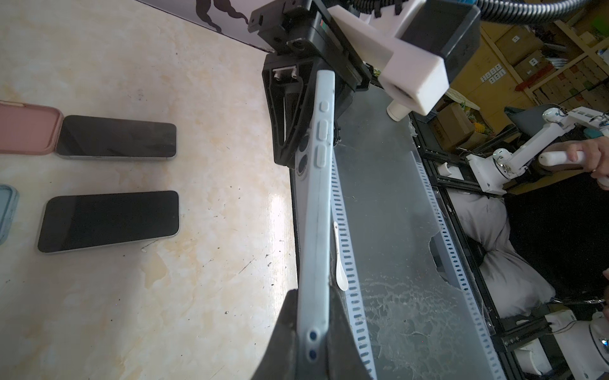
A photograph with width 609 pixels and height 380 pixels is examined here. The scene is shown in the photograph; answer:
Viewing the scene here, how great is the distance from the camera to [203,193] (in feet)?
1.216

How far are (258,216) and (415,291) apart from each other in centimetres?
38.6

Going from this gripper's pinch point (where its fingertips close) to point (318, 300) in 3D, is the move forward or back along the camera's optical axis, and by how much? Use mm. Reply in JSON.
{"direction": "back", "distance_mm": 24}

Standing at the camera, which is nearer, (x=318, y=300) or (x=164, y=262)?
(x=318, y=300)

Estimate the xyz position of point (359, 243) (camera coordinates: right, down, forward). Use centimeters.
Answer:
(11.5, 13.1, 47.0)

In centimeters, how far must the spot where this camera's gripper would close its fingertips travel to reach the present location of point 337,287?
33.5

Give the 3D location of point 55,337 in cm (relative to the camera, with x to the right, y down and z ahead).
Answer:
(-27.7, 16.2, 23.4)

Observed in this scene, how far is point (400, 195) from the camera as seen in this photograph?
0.606 m

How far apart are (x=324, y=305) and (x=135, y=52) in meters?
0.578

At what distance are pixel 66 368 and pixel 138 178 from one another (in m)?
0.220

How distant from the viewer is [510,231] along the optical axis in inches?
34.19

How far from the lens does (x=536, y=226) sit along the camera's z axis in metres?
0.798

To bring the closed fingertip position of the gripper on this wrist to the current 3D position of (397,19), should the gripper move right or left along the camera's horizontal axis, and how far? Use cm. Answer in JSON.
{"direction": "right", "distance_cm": 5.2}

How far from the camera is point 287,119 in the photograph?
18.4 cm

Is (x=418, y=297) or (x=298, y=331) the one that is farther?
(x=418, y=297)

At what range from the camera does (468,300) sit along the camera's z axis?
547 mm

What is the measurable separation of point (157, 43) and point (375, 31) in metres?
0.536

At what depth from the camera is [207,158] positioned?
15.82 inches

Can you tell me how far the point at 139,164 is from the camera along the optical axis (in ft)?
1.132

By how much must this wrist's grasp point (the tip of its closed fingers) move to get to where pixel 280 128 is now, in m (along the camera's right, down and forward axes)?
(-0.023, -0.093, 0.089)

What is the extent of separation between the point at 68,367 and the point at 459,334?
67.0 cm

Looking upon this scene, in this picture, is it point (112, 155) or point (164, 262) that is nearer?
point (164, 262)

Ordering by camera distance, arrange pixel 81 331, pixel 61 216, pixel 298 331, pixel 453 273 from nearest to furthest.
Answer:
pixel 298 331
pixel 81 331
pixel 61 216
pixel 453 273

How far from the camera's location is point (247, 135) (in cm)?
46.6

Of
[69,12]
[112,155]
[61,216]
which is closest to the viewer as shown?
[61,216]

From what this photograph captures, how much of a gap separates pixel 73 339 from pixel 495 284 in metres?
0.980

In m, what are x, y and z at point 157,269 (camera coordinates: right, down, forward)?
(-0.212, 0.117, 0.299)
